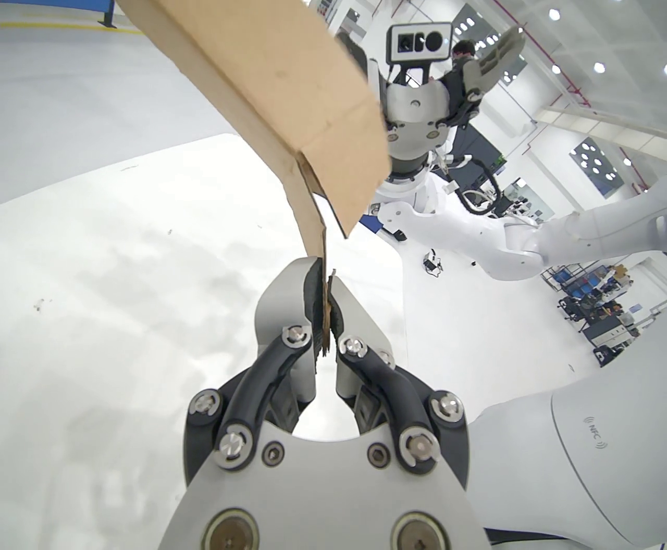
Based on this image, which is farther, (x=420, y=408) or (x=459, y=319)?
(x=459, y=319)

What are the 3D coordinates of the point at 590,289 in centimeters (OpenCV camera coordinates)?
(543.5, 17.0, 473.7)

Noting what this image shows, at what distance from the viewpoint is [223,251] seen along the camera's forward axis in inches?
15.51

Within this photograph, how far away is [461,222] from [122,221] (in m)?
0.477

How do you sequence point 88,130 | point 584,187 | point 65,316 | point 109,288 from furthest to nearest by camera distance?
1. point 584,187
2. point 88,130
3. point 109,288
4. point 65,316

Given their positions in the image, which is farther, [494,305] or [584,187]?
[584,187]

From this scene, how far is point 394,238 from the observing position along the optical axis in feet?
9.205

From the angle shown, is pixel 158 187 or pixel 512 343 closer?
pixel 158 187

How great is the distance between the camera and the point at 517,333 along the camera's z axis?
3176 mm

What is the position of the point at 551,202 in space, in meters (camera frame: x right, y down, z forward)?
(5.078, -1.762, 5.298)

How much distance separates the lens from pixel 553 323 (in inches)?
168.29

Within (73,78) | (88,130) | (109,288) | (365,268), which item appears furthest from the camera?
(73,78)

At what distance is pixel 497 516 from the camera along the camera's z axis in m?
0.318

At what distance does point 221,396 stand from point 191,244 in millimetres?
351

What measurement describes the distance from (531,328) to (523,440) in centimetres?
434.6

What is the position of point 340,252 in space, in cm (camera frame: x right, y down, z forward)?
(3.8, -6.6, 58.1)

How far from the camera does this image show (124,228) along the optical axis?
324 millimetres

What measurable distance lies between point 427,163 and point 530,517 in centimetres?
47.3

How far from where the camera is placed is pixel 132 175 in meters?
0.386

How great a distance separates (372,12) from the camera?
191.04 inches

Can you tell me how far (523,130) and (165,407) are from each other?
7484 mm

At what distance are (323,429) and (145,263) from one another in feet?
1.006

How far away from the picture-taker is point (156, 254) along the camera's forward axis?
1.070 feet
